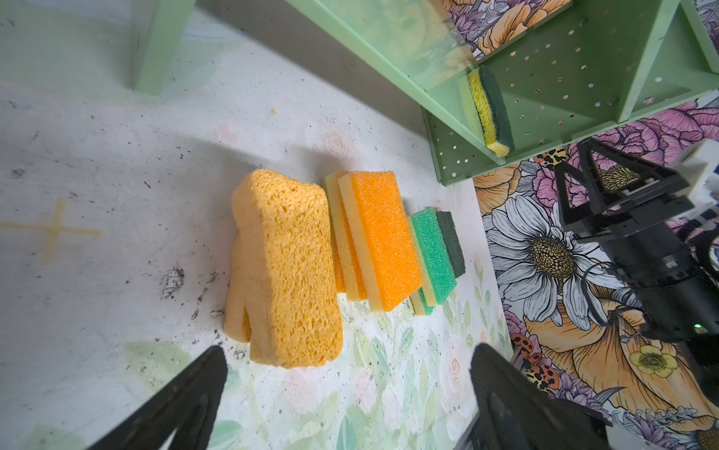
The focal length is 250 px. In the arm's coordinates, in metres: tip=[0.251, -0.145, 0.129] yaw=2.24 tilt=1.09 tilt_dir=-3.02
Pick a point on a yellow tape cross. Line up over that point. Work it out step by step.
Yellow tape cross: at (54, 231)
Going straight down, the gripper lands at: (258, 353)
Offset right in the image ≈ -0.094 m
Offset up in the image ≈ 0.055 m
Image right, in the arm's axes = (cos(yaw), sin(yaw)) = (cos(2.24), sin(2.24)) = (-0.620, 0.784)
Image up, in the arm's axes = (-sin(yaw), cos(yaw)) = (-0.784, -0.620)
Move = offset right × image right + offset up × image up = -0.094 × (-0.620, 0.784) + 0.055 × (-0.784, -0.620) = (0.015, -0.108) m
New position = tip + move = (0.251, -0.145) + (0.015, -0.108) = (0.266, -0.253) m
Length of the move = √(0.015² + (-0.108)²) = 0.109 m
Lined up before the move (within 0.02 m)? 0.109 ≥ 0.02, so no
